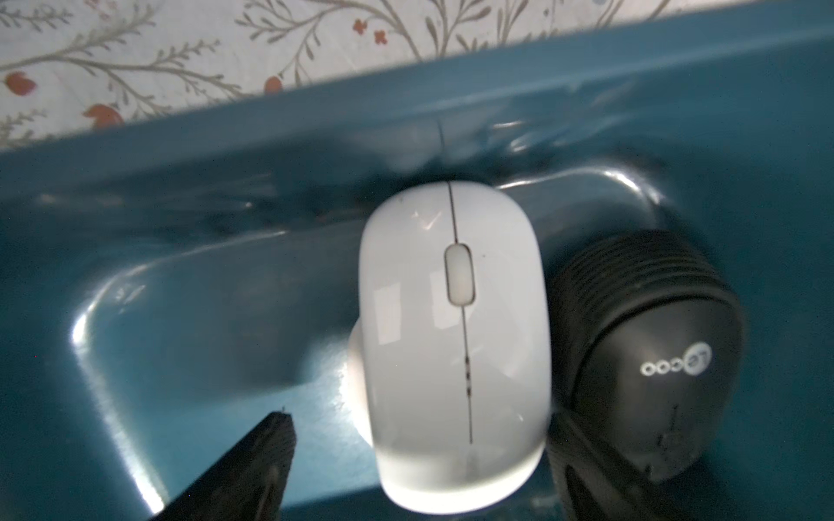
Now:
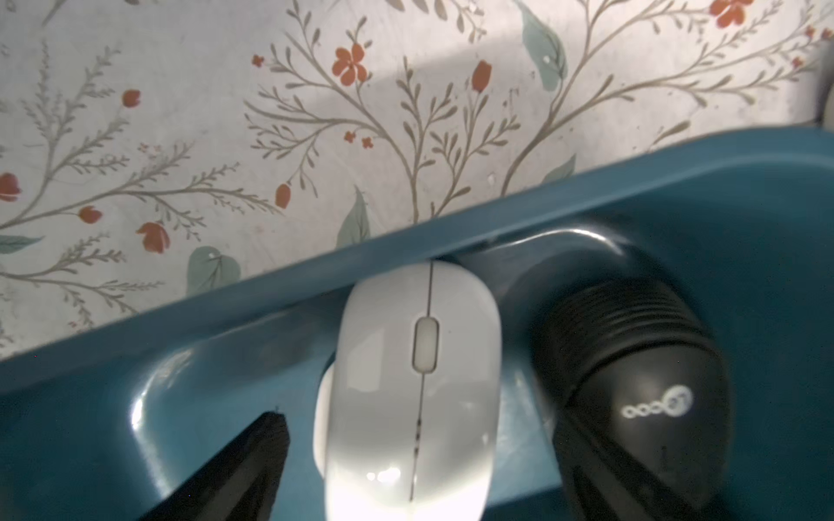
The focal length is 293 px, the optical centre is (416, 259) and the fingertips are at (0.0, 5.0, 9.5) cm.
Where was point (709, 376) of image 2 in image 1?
[730, 335]
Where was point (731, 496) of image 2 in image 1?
[715, 458]
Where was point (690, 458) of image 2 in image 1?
[695, 418]
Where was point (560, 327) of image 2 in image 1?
[578, 279]
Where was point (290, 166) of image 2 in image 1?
[284, 54]
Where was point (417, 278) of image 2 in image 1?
[436, 201]
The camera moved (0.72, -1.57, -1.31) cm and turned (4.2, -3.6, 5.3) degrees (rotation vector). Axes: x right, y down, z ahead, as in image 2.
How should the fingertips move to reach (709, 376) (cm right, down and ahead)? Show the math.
Match in image 1: (730, 335)
Lens distortion: small
Corrected for the turn = (730, 335) rotated by (-4.2, 3.6, -5.3) degrees = (787, 332)
Shift in x = 787 - 709 = 78 px
Pixels from centre = 787 - 416 = 371 px
Depth = (focal length * move right - pixels from centre * move ahead) / shift = (293 * 0.72 - 371 * (-1.31)) / 78 = (210.96 - (-486.01)) / 78 = 696.97 / 78 = 8.9 cm
Right of the camera: about 9.0 cm
Down from the camera: about 3.3 cm
Offset = (right, down, depth) - fingertips = (9.0, 3.3, 8.9) - (0.0, 5.0, 9.5) = (9.0, -1.7, -0.6) cm
Would the fingertips close on that exact spot? no
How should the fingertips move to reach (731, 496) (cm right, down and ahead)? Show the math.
Match in image 1: (715, 458)
Lens distortion: small
Corrected for the turn = (715, 458) rotated by (-4.2, 3.6, -5.3) degrees = (795, 474)
Shift in x = 795 - 731 = 64 px
Pixels from centre = 795 - 416 = 379 px
Depth = (focal length * move right - pixels from centre * move ahead) / shift = (293 * 0.72 - 379 * (-1.31)) / 64 = (210.96 - (-496.49)) / 64 = 707.45 / 64 = 11.1 cm
Right of the camera: about 12.0 cm
Down from the camera: about 8.4 cm
Offset = (right, down, depth) - fingertips = (12.0, 8.4, 11.1) - (0.0, 5.0, 9.5) = (12.0, 3.4, 1.6) cm
Would the fingertips close on that exact spot? no
